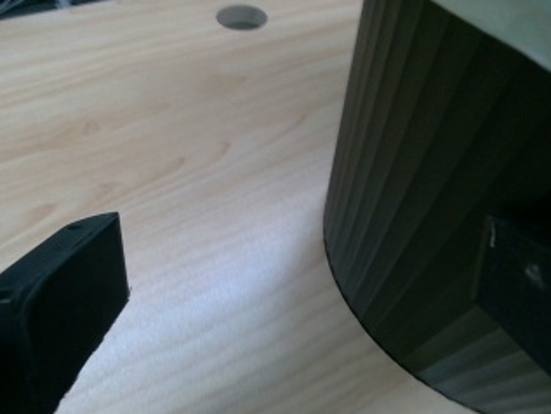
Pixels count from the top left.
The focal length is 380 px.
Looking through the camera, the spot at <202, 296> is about 196 millimetres away.
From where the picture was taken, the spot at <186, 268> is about 205 millimetres away.
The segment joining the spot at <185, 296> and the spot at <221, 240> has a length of 38 millimetres.
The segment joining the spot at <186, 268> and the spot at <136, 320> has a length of 37 millimetres.
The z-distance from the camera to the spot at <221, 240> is 217 millimetres.
